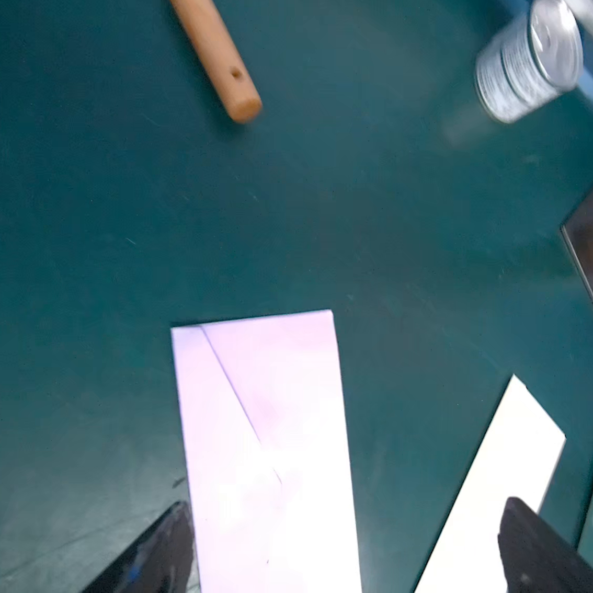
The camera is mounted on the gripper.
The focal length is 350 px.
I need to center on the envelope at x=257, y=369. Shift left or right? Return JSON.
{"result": "left"}
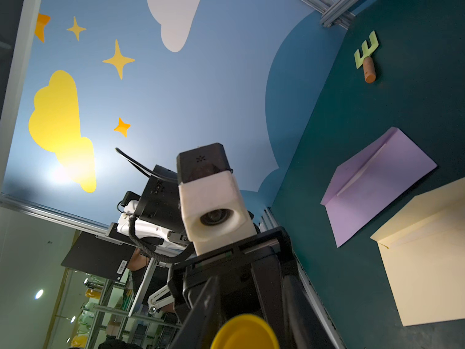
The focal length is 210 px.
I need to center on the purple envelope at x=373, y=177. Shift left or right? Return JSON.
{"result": "right"}
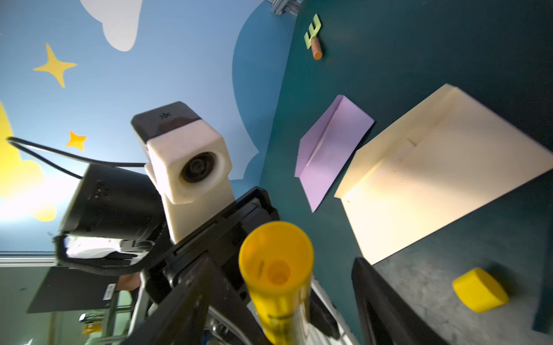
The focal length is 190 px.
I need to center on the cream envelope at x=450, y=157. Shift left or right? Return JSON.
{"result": "right"}
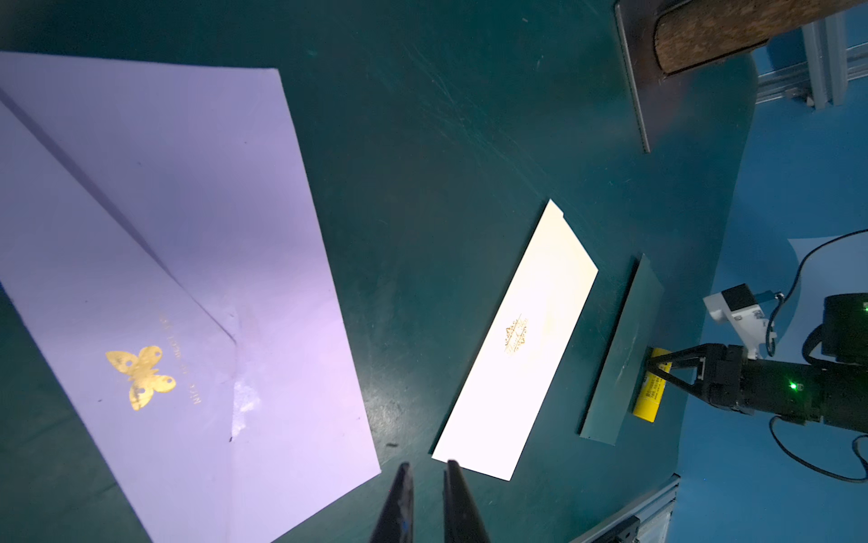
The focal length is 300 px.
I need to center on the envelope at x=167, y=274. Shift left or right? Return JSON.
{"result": "left"}
